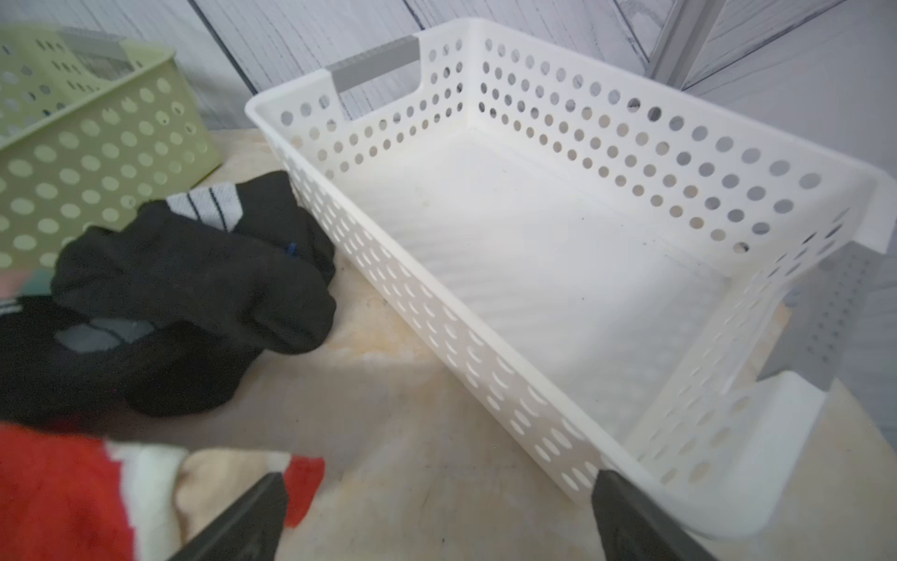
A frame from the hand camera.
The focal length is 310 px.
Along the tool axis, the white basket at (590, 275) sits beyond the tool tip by 0.141 metres.
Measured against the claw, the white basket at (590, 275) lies right.
